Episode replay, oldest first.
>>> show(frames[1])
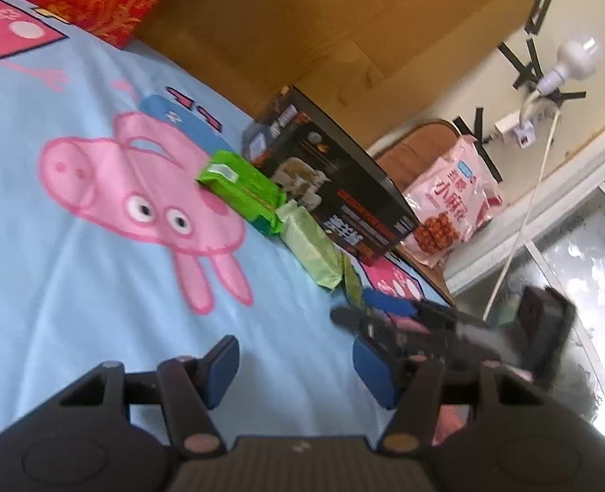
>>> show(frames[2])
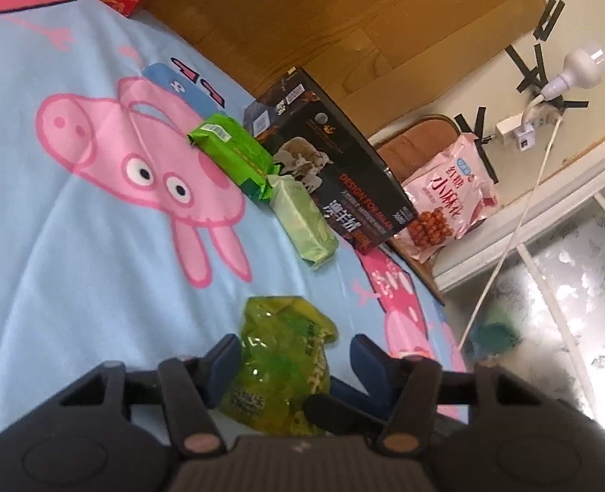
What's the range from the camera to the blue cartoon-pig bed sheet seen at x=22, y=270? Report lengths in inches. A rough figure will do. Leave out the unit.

3

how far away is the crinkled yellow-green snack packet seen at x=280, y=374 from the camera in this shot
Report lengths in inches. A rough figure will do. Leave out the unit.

6

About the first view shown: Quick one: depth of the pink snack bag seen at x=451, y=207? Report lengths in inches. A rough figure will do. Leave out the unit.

21

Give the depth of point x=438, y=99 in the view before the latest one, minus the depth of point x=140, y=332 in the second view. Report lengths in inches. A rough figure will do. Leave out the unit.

15

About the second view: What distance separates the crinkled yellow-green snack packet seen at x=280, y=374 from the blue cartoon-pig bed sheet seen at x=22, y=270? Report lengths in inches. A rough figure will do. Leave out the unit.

5

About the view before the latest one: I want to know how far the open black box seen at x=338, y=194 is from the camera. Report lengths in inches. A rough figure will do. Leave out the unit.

13

